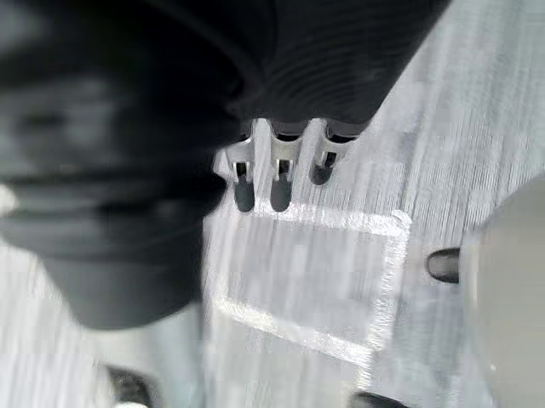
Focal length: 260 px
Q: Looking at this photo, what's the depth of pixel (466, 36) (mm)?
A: Close to 497 mm.
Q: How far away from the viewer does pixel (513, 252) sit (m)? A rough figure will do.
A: Pixel (513, 252) sits about 0.20 m away.
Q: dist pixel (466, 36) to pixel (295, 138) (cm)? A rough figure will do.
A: It's about 62 cm.
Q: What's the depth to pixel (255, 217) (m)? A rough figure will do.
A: Estimated at 0.64 m.
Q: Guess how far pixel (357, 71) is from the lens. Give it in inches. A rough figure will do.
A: 3 in.
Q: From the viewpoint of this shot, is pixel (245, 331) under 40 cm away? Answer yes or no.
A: no
